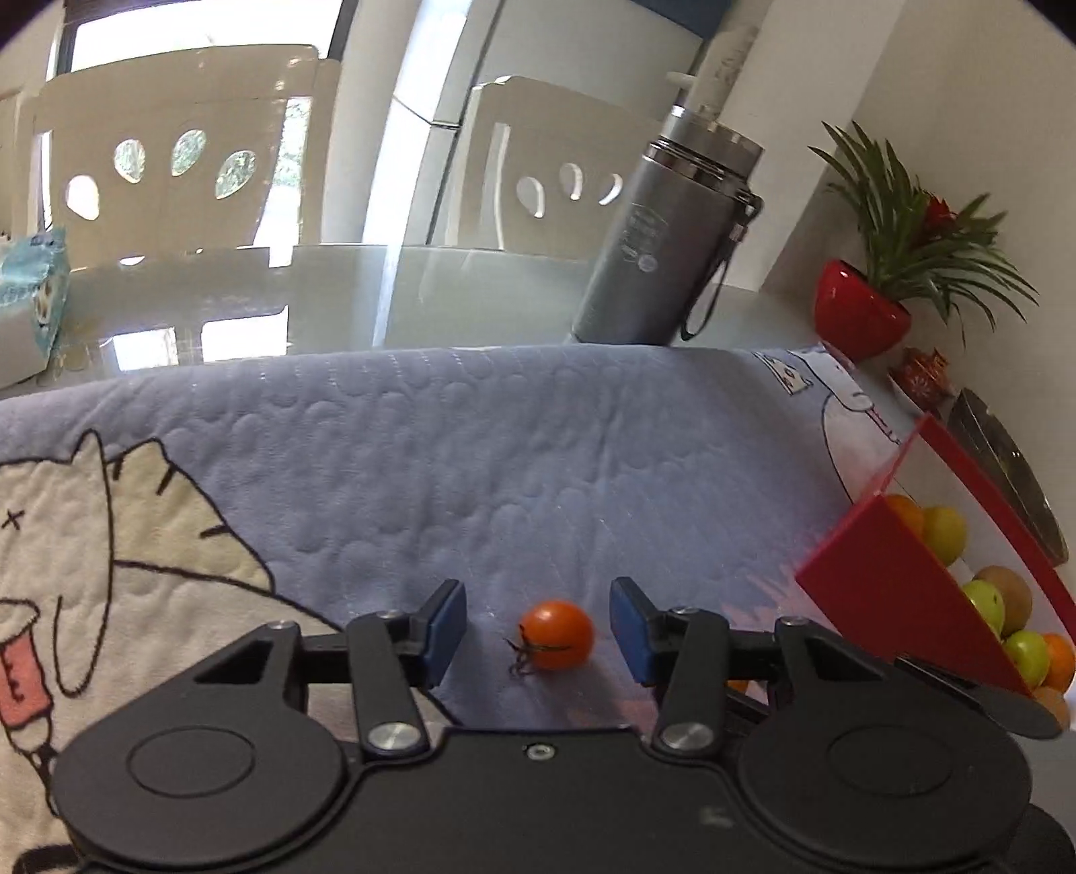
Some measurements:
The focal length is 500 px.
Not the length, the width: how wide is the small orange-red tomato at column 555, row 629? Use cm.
It measures about 2.4 centimeters.
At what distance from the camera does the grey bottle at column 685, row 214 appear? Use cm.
The depth is 27.9 centimeters.
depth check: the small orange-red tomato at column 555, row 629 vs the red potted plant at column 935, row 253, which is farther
The red potted plant sits farther back.
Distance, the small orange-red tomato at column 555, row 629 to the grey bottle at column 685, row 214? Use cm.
It's about 26.2 centimeters.
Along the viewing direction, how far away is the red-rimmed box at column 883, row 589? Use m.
0.190 meters.
